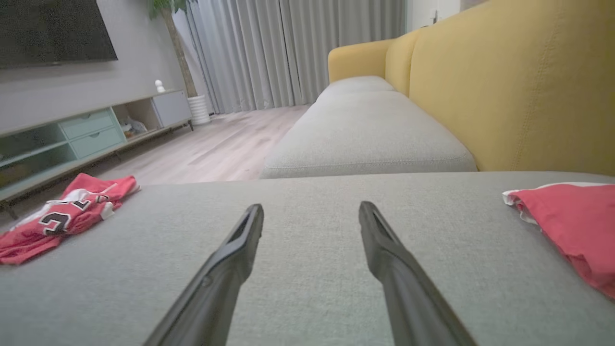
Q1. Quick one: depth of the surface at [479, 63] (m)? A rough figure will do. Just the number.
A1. 0.6

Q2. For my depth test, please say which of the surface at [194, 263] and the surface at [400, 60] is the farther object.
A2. surface at [400, 60]

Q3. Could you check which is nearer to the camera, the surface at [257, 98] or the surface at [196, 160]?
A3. surface at [196, 160]

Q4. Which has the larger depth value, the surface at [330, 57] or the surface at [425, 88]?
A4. surface at [330, 57]

